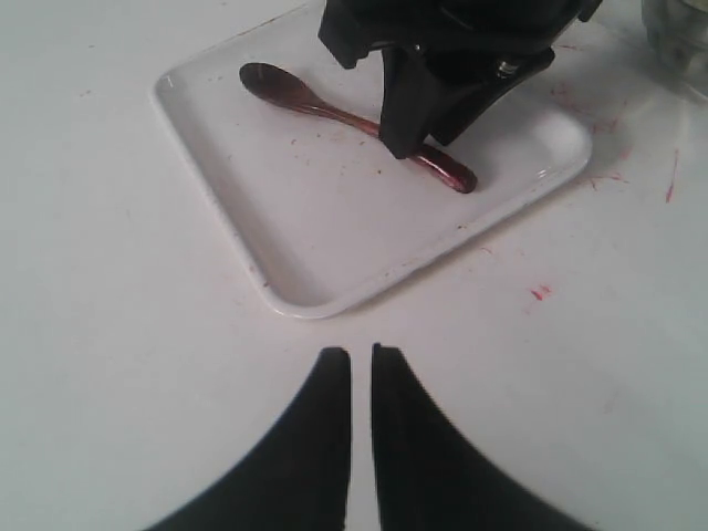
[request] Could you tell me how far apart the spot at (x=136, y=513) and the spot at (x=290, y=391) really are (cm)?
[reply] The straight-line distance between the spot at (x=136, y=513) and the spot at (x=290, y=391) is 9.5 cm.
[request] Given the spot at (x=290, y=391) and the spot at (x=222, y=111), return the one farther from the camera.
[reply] Comparing the spot at (x=290, y=391) with the spot at (x=222, y=111), the object at greater depth is the spot at (x=222, y=111).
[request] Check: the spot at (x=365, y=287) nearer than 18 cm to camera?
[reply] no
